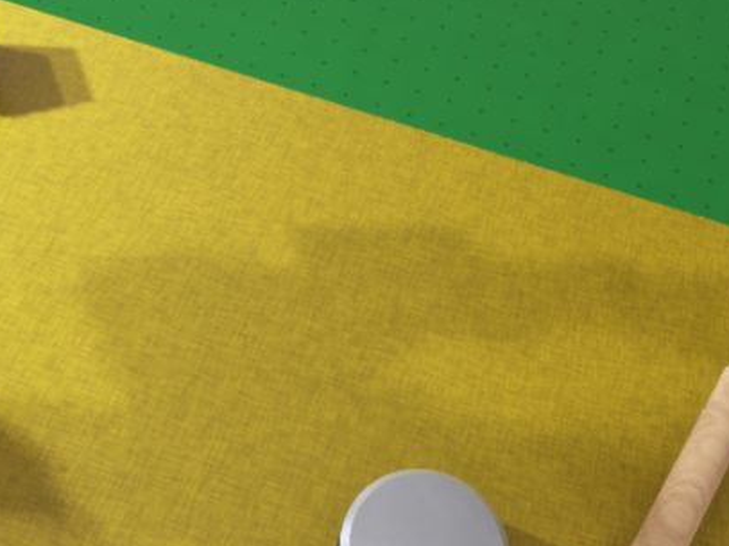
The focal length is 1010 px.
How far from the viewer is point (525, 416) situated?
58.5 cm

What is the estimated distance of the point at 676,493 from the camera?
54.5cm

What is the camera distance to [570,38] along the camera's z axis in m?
1.836

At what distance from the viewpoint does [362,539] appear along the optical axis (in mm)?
498

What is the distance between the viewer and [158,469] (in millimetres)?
539

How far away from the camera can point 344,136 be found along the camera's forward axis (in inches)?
26.79

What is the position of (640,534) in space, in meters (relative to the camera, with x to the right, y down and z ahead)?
(0.144, 0.137, 0.538)

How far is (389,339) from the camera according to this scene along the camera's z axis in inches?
23.65

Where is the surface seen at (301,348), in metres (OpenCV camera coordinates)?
(-0.037, 0.044, 0.590)

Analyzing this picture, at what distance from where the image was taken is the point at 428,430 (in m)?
0.572

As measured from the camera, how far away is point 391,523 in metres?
0.504
